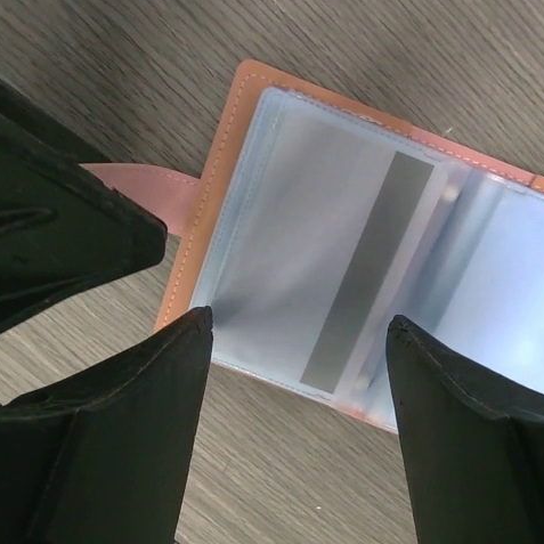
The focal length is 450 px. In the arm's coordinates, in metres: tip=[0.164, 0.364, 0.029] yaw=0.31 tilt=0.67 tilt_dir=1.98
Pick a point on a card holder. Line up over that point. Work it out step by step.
Card holder: at (340, 219)
Going straight down, the gripper lands at: (297, 319)
Offset right in the image ≈ 0.013 m
Offset up in the image ≈ 0.035 m
Image right, in the arm's axes = (cos(yaw), sin(yaw)) = (cos(0.31), sin(0.31)) = (0.952, 0.305)
Image up, in the arm's axes = (-sin(yaw), cos(yaw)) = (-0.305, 0.952)
Move = offset right × image right + offset up × image up = 0.013 × (0.952, 0.305) + 0.035 × (-0.305, 0.952) = (0.002, 0.037) m
New position = tip + move = (0.164, 0.364) + (0.002, 0.037) = (0.166, 0.401) m
Length of the move = √(0.002² + 0.037²) = 0.037 m
Lined up before moving (within 0.02 m)? 0.037 ≥ 0.02, so no
